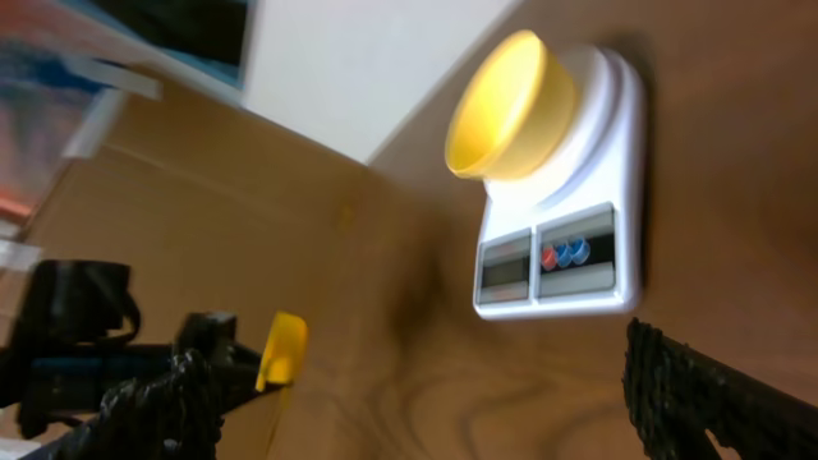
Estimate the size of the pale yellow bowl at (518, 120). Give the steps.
Physical span ~ 9.8 cm
Edge pixels: (471, 177), (552, 54)
Span in the image = sqrt((552 - 471)**2 + (177 - 54)**2) = 147 px
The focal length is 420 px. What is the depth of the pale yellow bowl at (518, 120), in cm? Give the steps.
Depth = focal length * physical span / span in the image = 420 * 9.8 / 147 = 28.0 cm
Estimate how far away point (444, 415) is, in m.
0.357
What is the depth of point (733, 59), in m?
0.247
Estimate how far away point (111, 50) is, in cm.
98.6
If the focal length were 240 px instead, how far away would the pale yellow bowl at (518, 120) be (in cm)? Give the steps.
Depth = focal length * physical span / span in the image = 240 * 9.8 / 147 = 16.0 cm
